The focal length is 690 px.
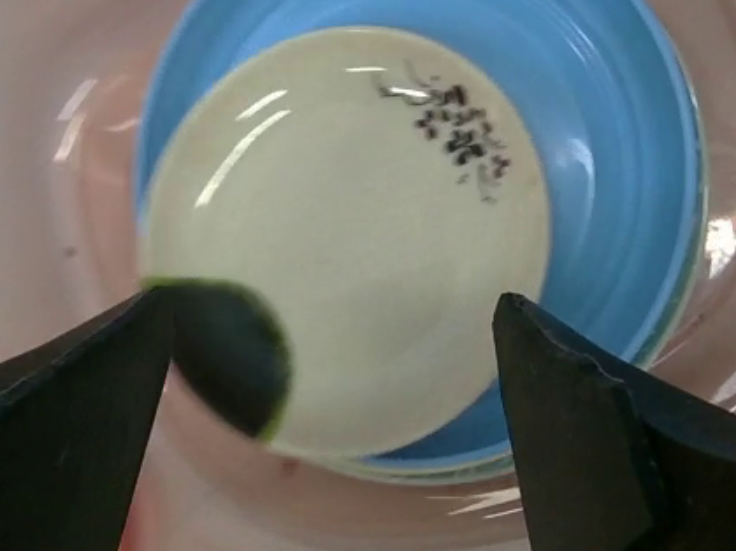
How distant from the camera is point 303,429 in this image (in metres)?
0.242

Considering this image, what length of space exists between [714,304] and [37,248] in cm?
31.2

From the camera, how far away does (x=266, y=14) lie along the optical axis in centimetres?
25.6

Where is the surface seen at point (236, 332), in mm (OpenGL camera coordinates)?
(-49, -21, -255)

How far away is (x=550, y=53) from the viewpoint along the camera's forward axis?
0.729ft

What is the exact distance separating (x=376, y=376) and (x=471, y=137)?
0.292ft

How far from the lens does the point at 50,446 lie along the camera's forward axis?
9.4 cm

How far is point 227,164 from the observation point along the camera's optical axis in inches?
10.24

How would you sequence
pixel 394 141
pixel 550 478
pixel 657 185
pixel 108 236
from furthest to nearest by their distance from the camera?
pixel 108 236 > pixel 394 141 > pixel 657 185 > pixel 550 478

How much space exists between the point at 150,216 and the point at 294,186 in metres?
0.057

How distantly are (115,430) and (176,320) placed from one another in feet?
0.470

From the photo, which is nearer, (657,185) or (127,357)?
(127,357)

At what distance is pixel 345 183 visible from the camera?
0.251 metres

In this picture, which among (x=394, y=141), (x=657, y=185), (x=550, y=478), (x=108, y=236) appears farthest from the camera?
(x=108, y=236)

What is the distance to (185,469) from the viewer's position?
324 mm

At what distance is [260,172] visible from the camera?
25.9 centimetres

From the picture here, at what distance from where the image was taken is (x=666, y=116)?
0.208m

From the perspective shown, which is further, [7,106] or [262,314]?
[7,106]

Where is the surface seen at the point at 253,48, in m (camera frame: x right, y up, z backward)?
(-0.044, 0.088, -0.260)

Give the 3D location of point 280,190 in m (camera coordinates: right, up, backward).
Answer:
(-0.033, 0.032, -0.257)

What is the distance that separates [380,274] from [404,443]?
0.058 metres

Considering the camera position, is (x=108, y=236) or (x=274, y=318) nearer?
(x=274, y=318)

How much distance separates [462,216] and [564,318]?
0.157ft
